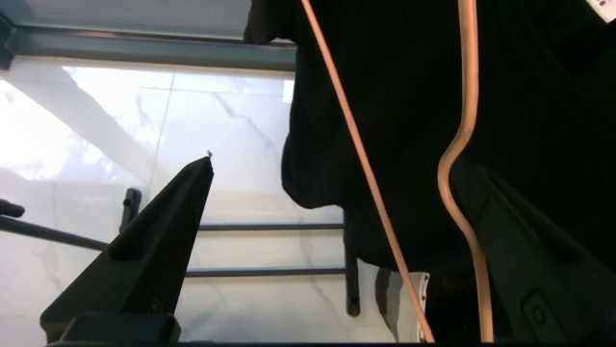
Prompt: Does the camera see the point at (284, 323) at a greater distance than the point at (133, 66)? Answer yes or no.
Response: no

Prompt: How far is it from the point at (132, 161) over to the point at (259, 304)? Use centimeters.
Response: 65.0 cm or so.

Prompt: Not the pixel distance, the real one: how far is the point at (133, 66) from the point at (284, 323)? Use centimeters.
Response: Looks like 107.9 cm.

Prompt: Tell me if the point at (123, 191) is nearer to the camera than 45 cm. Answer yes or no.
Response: no

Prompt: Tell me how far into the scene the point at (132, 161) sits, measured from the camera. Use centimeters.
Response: Close to 107.4 cm.

